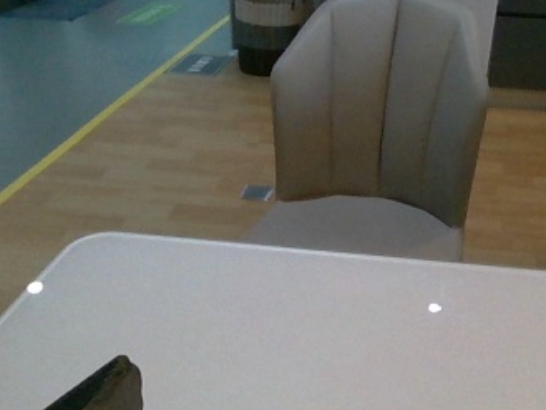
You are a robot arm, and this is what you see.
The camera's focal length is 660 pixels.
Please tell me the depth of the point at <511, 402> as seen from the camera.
Approx. 0.570 meters.
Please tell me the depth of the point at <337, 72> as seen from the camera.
Approx. 1.459 meters.
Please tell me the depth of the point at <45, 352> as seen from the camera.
Approx. 0.666 meters.
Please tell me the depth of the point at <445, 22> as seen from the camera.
Approx. 1.339 meters.
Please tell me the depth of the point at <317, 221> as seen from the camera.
Approx. 1.483 meters.
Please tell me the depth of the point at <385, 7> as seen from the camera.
Approx. 1.410 meters.
